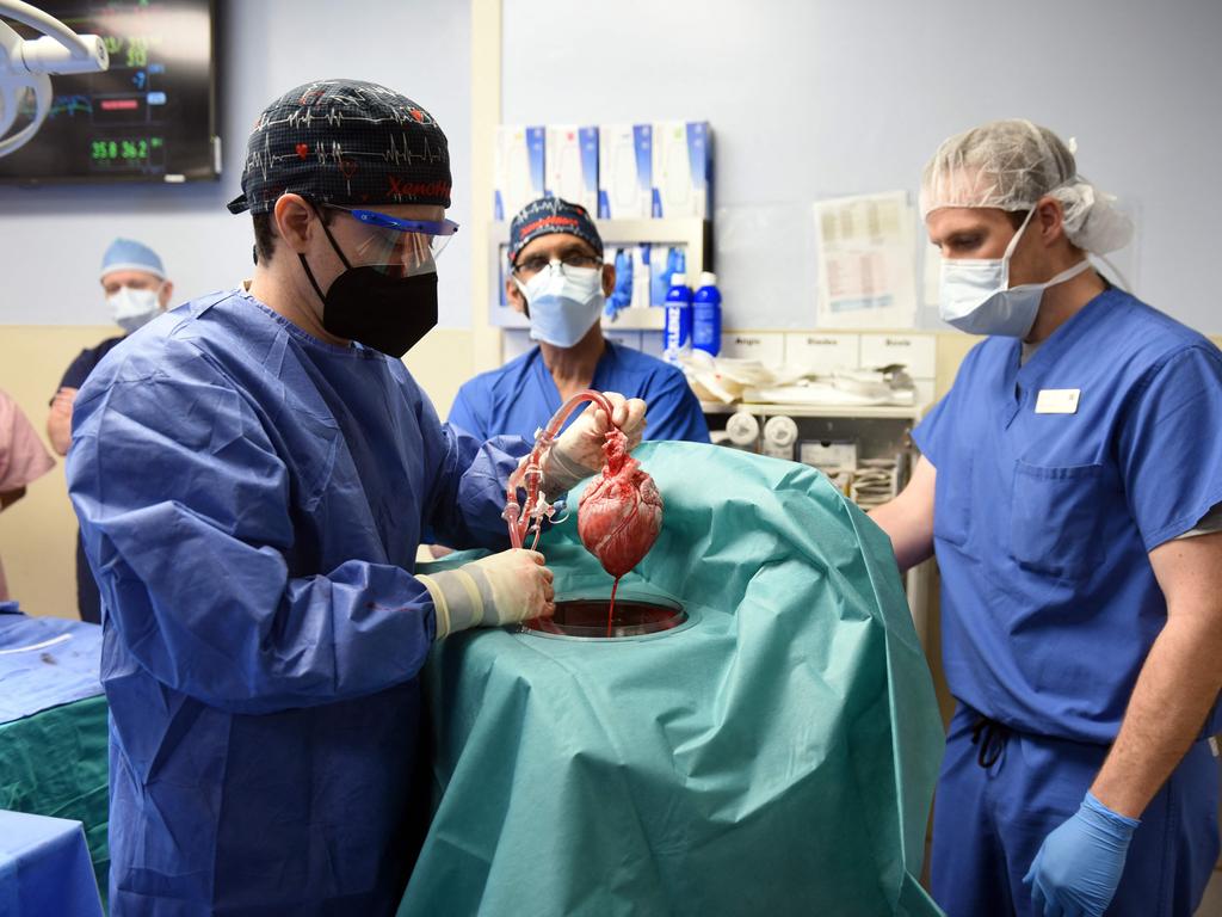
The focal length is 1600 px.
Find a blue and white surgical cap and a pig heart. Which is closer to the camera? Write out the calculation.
Blue and white surgical cap: at (1023, 180), depth ~ 230.8 cm
Pig heart: at (619, 510), depth ~ 187.5 cm
Depths: 187.5 < 230.8
Answer: pig heart
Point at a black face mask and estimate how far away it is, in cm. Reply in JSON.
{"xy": [376, 306], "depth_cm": 184.9}
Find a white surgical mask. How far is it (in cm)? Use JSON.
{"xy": [994, 293], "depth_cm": 231.9}
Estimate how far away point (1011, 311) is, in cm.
233.9
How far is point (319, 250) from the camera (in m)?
1.818
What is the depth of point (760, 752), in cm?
166.9
